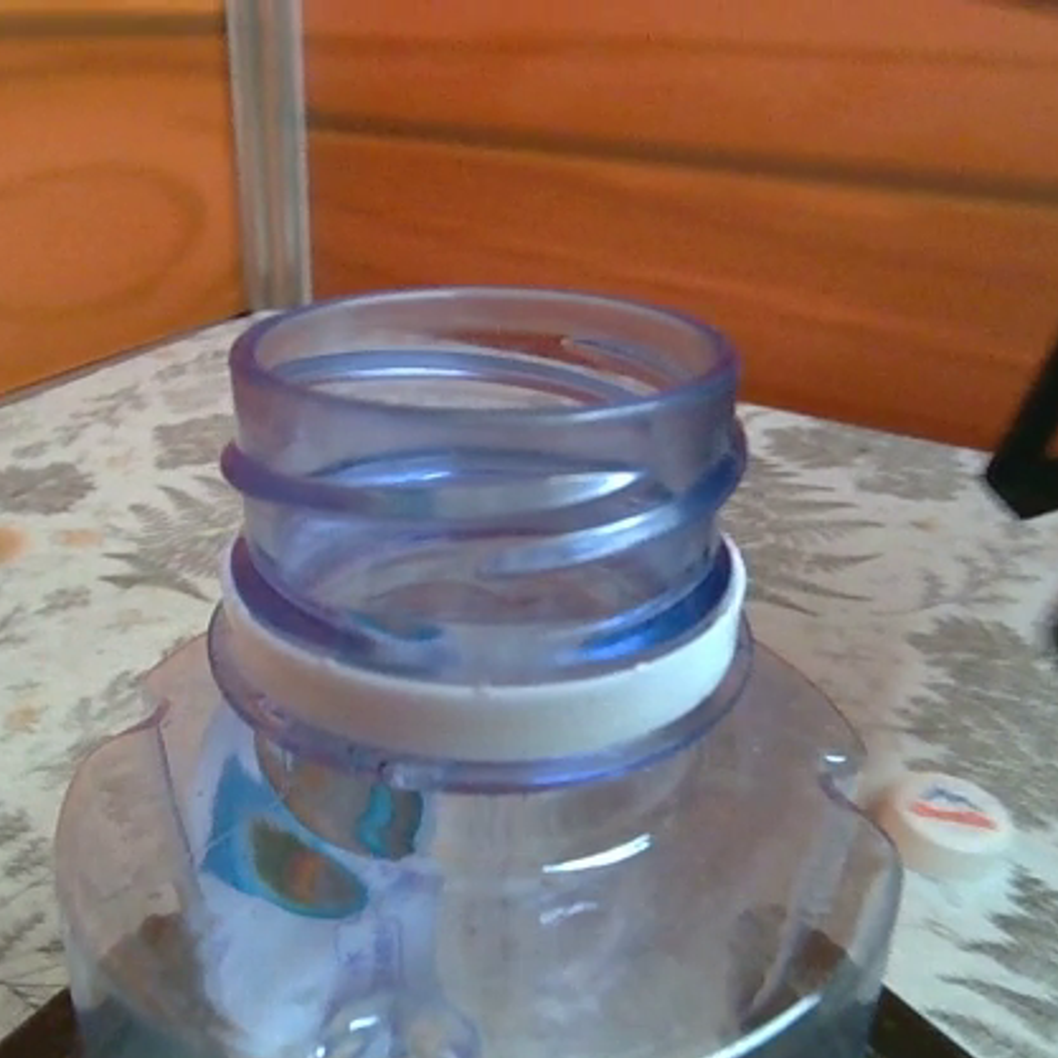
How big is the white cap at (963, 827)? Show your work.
Actual size ≈ 3.5 cm
Edge pixels: (884, 827), (1013, 827)
Apparent size = 1013 − 884 = 129 px
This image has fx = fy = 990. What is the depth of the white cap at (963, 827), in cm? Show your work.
Distance from the camera = focal length × actual size / apparent size = 990 × 3.5 / 129 = 26.9 cm
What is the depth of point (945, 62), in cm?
49.5
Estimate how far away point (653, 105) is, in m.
0.570
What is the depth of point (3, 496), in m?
0.443
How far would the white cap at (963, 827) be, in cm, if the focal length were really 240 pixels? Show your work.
Distance from the camera = focal length × actual size / apparent size = 240 × 3.5 / 129 = 6.5 cm
